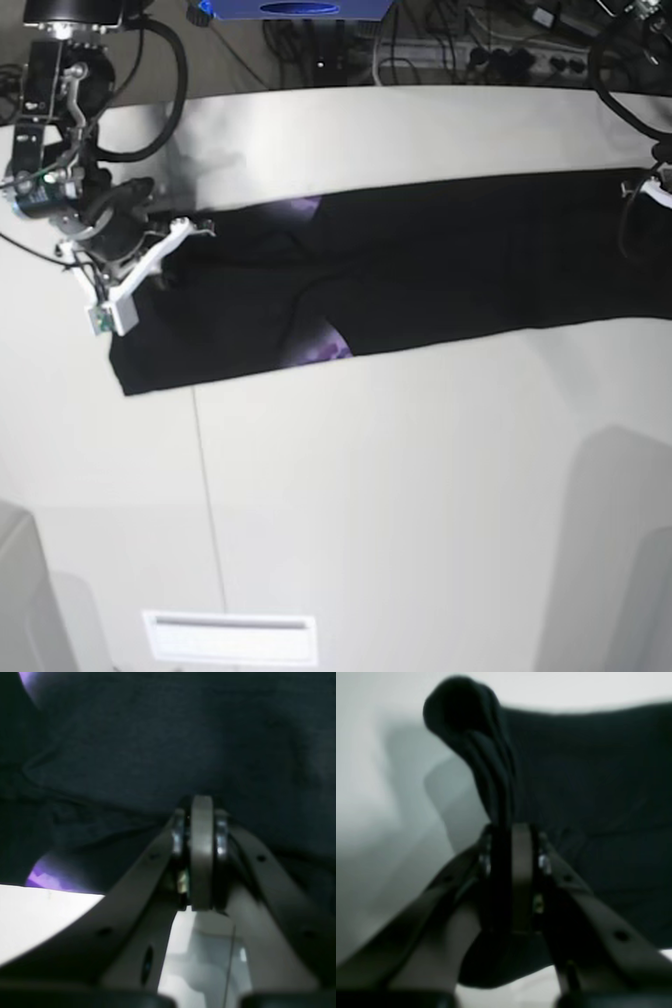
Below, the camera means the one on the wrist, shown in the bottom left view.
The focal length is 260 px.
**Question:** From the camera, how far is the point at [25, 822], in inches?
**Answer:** 7 in

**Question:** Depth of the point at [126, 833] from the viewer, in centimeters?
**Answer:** 17 cm

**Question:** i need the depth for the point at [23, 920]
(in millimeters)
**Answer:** 200 mm

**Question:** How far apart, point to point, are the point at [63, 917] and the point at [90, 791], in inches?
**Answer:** 3 in

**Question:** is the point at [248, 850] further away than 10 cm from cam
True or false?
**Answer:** false

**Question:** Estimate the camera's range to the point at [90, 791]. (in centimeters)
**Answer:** 16 cm

